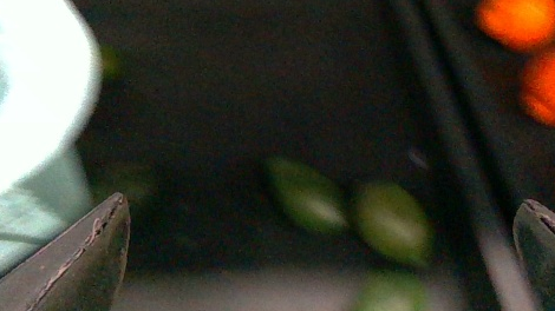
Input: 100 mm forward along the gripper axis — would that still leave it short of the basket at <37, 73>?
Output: No.
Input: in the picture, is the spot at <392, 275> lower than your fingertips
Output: Yes.
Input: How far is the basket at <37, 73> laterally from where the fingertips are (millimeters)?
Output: Left: 92 mm.
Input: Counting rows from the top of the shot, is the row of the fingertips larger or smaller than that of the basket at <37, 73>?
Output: Larger.
